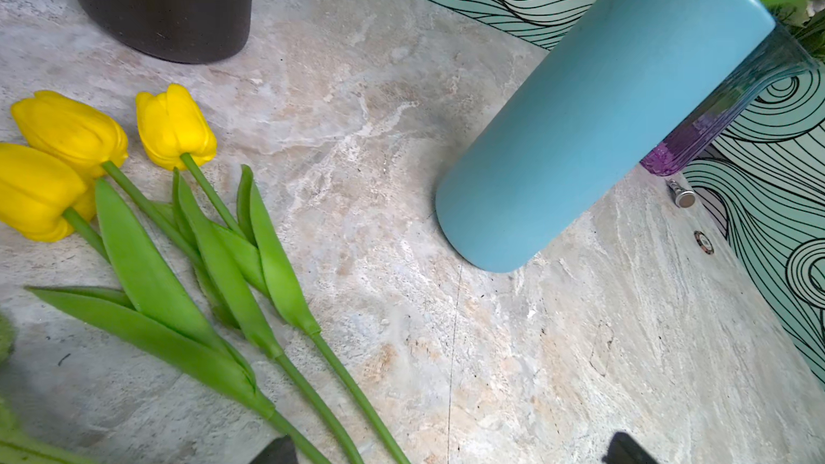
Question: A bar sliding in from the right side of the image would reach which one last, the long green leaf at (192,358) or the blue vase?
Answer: the long green leaf

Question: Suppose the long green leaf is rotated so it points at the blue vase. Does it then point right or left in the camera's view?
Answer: right

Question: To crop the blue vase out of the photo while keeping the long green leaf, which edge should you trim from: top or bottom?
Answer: top

